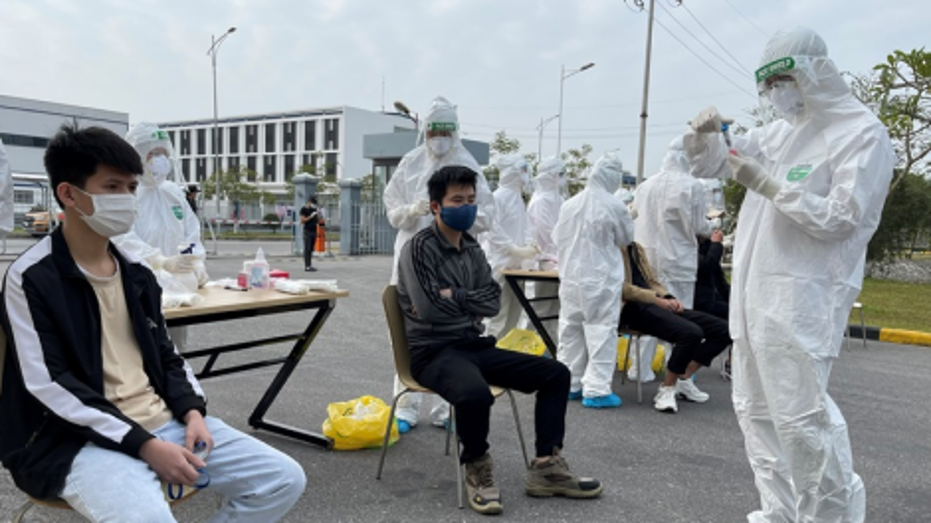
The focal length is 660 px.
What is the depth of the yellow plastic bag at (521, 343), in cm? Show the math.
Opposite edges: (497, 340), (546, 349)
Real size ≈ 31.5 cm
Size in the image = √((546 - 497)² + (349 - 340)²) = 50 px
Depth = focal length · real size / size in the image = 660 · 31.5 / 50 = 415.8 cm
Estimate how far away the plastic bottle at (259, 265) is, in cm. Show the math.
Opposite edges: (259, 247), (259, 288)
Real size ≈ 22.5 cm
Size in the image = 288 - 247 = 41 px
Depth = focal length · real size / size in the image = 660 · 22.5 / 41 = 362.2 cm
